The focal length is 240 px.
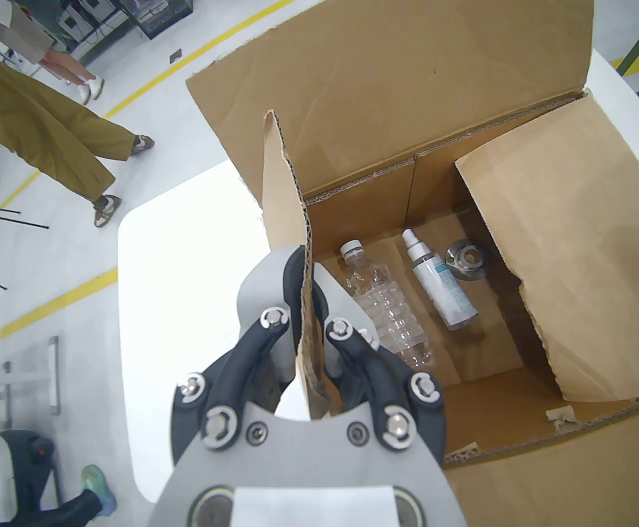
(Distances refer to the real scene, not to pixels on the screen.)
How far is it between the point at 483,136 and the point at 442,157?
0.118 feet

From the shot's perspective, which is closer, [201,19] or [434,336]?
[434,336]

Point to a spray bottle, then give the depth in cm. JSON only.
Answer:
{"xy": [442, 289], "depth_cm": 28.6}

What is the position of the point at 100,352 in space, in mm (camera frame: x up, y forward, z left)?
(-497, 1303, 1211)

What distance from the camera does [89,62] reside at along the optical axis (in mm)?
2214

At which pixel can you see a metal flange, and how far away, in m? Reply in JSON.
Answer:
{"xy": [467, 259], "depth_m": 0.318}

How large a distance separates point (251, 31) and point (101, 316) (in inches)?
82.09

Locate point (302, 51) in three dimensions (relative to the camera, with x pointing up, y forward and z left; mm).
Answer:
(153, 164, 6)

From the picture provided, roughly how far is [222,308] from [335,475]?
1.319 ft

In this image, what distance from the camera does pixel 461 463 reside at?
0.153 m

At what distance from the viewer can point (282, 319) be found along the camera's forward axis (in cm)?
8.9

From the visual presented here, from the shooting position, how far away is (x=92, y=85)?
195.5cm

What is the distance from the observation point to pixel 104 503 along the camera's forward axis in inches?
40.09

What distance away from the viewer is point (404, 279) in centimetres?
33.8

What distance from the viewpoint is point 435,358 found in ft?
0.999

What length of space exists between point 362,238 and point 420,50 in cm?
21.9

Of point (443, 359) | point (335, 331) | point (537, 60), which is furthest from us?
point (443, 359)

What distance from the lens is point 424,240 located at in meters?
0.342

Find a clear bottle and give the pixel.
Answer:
(385, 304)

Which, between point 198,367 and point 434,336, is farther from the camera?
point 198,367
